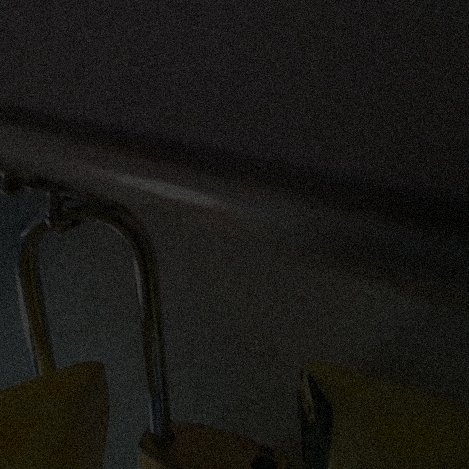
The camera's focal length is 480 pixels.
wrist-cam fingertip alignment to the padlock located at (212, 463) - 0 centimetres right, 2 centimetres down.
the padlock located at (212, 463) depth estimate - 10 centimetres.
